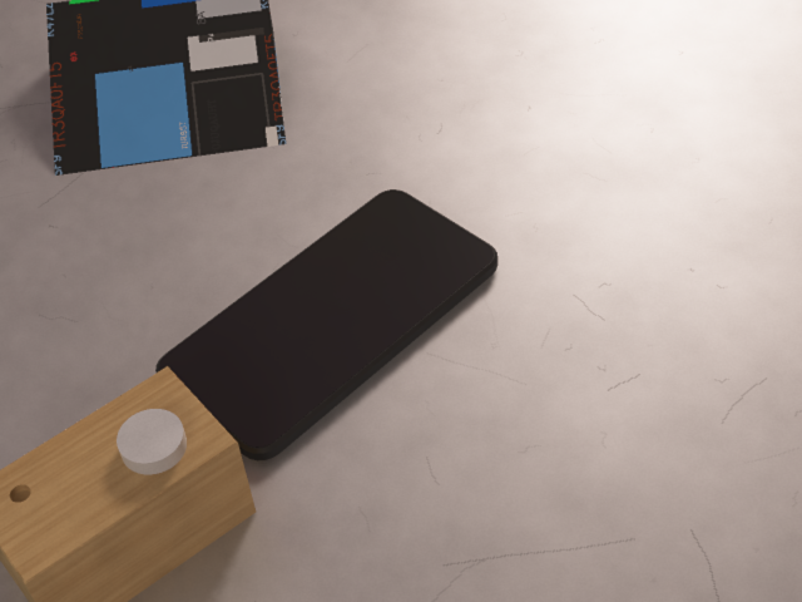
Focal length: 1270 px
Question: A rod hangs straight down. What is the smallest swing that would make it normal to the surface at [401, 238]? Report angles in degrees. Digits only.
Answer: 0

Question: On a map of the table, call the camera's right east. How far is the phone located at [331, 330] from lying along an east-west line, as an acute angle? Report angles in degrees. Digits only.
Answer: 46

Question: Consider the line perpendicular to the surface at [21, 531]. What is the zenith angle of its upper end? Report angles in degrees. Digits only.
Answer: 0

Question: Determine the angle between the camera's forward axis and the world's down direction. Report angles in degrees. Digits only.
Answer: 42

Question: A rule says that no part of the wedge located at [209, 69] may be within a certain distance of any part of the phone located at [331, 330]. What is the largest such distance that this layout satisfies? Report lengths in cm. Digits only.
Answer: 7

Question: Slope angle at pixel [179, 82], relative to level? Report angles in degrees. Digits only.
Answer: 20

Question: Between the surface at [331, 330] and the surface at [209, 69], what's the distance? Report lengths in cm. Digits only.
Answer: 19

